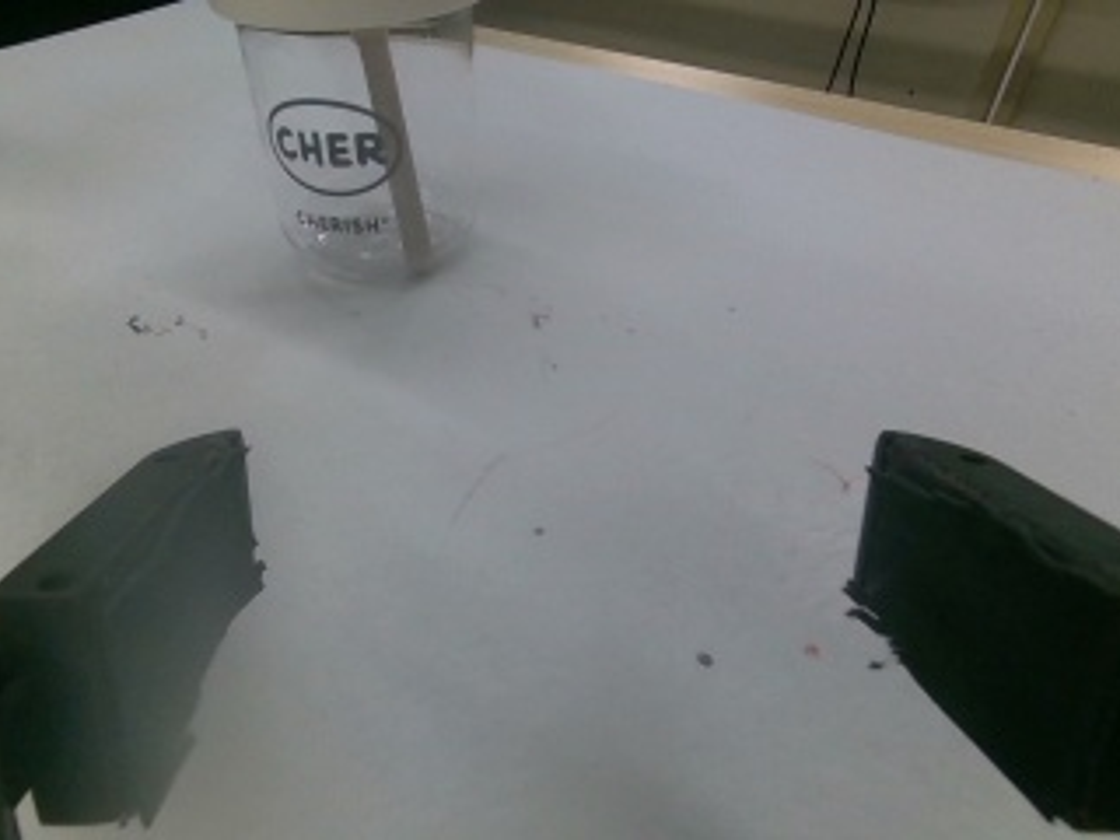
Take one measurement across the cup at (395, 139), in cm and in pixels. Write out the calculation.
True span: about 6.4 cm
Edge pixels: (263, 142), (470, 138)
Span in the image = sqrt((470 - 263)^2 + (142 - 138)^2) = 207 px
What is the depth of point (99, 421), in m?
0.211
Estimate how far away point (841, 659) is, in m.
0.152
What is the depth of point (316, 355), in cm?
23.2
